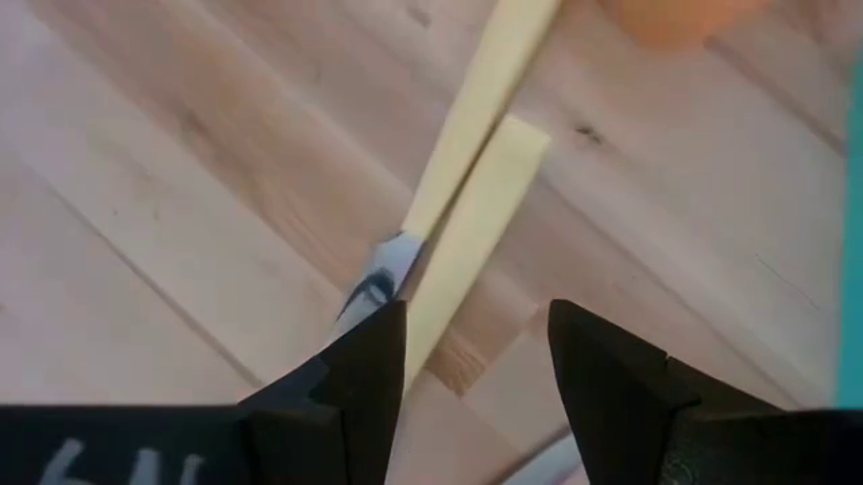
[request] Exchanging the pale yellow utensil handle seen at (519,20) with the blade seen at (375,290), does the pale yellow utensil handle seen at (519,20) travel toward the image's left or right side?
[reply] left
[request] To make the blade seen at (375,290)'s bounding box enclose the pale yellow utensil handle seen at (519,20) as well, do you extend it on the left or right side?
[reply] right
